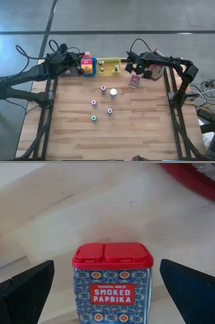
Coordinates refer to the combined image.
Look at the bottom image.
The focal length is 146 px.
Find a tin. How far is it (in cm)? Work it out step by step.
Location: (112, 281)
Edges: (73, 283), (151, 283)
Size in the image = 151 - 73 = 78 px
True size ≈ 6.5 cm
Distance = focal length * true size / size in the image = 146 * 6.5 / 78 = 12.2 cm
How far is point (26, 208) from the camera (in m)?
0.154
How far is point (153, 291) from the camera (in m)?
0.170
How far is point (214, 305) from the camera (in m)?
0.066
